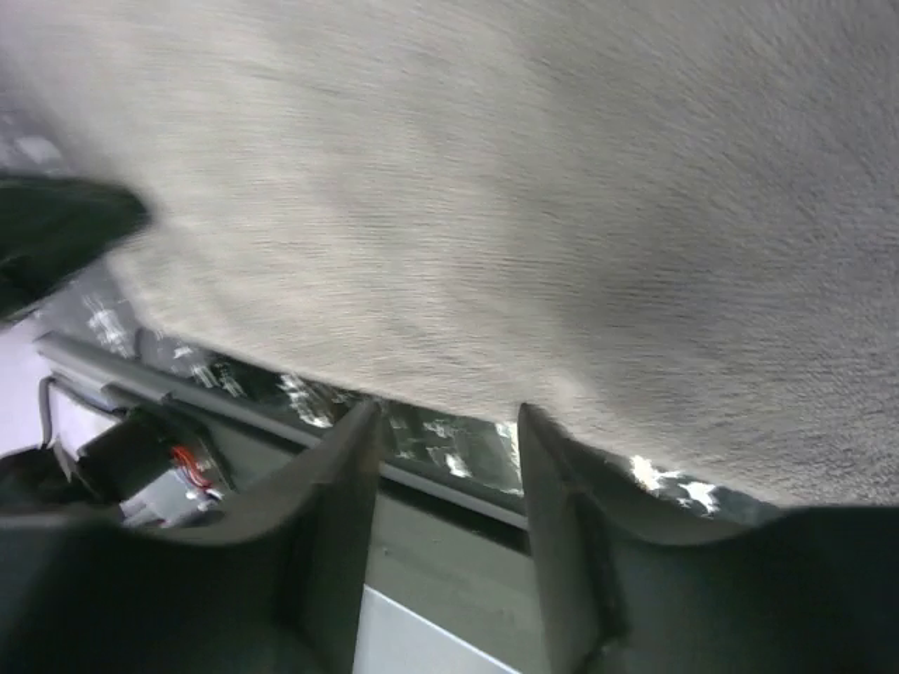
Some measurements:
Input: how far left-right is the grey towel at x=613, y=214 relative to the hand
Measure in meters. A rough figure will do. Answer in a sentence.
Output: I need to move sideways to line up with the grey towel at x=613, y=214, and the move is 0.04 meters to the right.
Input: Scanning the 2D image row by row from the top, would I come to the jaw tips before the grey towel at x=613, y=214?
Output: No.
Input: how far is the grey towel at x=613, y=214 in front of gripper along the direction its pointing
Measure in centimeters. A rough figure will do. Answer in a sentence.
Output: Along the tool axis, the grey towel at x=613, y=214 sits beyond the tool tip by 4 centimeters.
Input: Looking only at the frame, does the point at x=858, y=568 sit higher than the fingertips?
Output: No.
